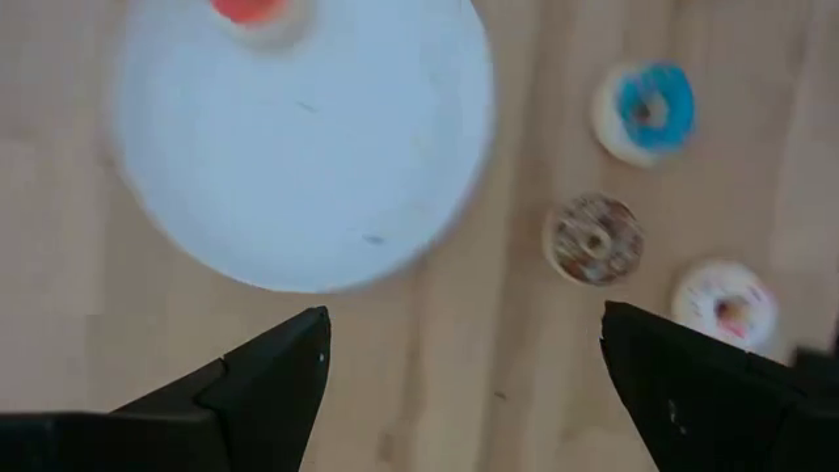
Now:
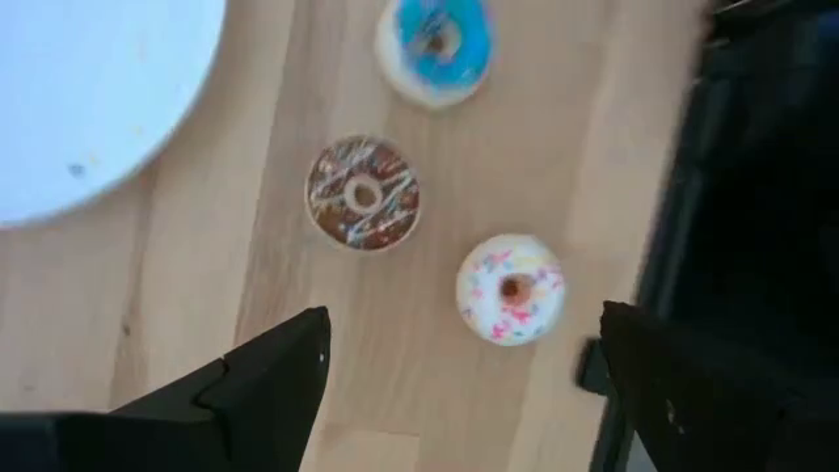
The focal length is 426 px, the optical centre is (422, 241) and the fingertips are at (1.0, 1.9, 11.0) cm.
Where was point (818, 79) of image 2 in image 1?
out of view
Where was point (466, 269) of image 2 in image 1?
[682, 293]
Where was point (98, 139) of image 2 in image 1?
[394, 217]
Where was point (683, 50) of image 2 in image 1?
out of view
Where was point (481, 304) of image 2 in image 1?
[702, 324]
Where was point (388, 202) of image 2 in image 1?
[619, 246]
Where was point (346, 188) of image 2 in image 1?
[584, 238]
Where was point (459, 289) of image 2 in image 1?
[678, 310]
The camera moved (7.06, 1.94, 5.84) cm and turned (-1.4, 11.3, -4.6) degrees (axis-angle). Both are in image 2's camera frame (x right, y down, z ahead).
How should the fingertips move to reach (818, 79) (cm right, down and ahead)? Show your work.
Match in image 1: out of view, so can't triangulate
Depth by eye ≈ 19.5 cm
Right of the camera ≈ 18.3 cm
Down from the camera ≈ -7.5 cm
From the fingertips = (right, down, depth) - fingertips = (18.3, -7.5, 19.5) - (1.0, 1.9, 11.0) = (17.3, -9.4, 8.5) cm
Is that point where the fingertips would close? no
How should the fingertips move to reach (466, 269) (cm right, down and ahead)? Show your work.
Match in image 1: (682, 293)
Lens distortion: small
Without the rotation = (682, 293) rotated by (1.4, -11.3, 4.6) degrees = (573, 294)
Disparity in x = 573 - 466 = 107 px
Pixels from centre = 573 - 422 = 151 px
Depth = (focal length × move right - pixels from centre × move ahead) / disparity = (426 × 7.06 - 151 × 5.84) / 107 = (3007.56 - 881.84) / 107 = 2125.72 / 107 = 19.9 cm
Right of the camera = (x - centre x) × depth / focal length = (466 - 422) × 19.9 / 426 = 2.1 cm
Down from the camera = (y - centre y) × depth / focal length = (269 - 241) × 19.9 / 426 = 1.3 cm
From the fingertips = (right, down, depth) - fingertips = (2.1, 1.3, 19.9) - (1.0, 1.9, 11.0) = (1.1, -0.6, 8.9) cm
Is that point where the fingertips would close? no
